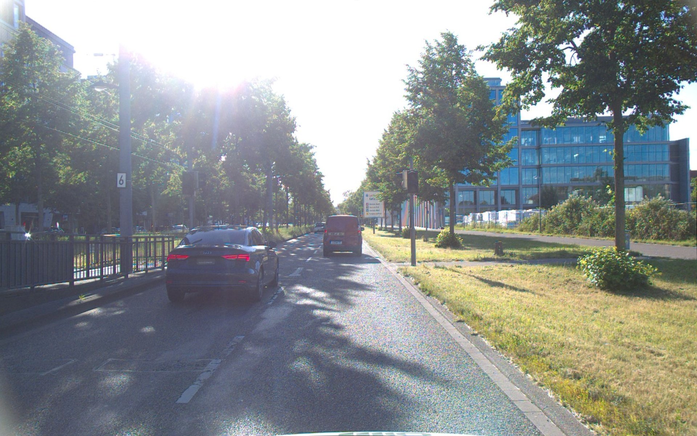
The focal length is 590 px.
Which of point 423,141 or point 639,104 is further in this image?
point 423,141

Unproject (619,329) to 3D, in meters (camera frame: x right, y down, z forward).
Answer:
(3.73, 1.54, 8.25)

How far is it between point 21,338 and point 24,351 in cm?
81

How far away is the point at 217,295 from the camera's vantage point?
32.0ft

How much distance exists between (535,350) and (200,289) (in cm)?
556

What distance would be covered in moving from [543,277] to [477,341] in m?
8.67

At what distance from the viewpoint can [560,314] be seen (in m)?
9.37

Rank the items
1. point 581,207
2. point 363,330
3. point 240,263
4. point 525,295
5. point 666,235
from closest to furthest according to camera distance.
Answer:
point 363,330 < point 240,263 < point 525,295 < point 666,235 < point 581,207

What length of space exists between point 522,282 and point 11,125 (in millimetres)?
27640

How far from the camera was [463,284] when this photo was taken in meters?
13.5

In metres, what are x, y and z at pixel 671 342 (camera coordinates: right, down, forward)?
(4.05, 1.55, 7.48)

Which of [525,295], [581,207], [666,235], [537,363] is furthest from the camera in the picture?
[581,207]

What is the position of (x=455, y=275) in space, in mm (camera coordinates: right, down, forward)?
(2637, 1525, 15308)

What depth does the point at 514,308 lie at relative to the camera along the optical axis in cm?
960

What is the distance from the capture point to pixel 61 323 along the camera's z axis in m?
9.04

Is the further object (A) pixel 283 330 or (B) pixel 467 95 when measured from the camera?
(B) pixel 467 95

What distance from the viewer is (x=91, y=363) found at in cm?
655

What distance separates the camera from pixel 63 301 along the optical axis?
33.9 feet

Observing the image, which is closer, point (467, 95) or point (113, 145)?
point (467, 95)

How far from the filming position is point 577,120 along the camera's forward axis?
14.3 metres

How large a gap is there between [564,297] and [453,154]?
739 inches

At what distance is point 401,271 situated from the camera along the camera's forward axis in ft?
58.2

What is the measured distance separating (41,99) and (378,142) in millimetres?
36535
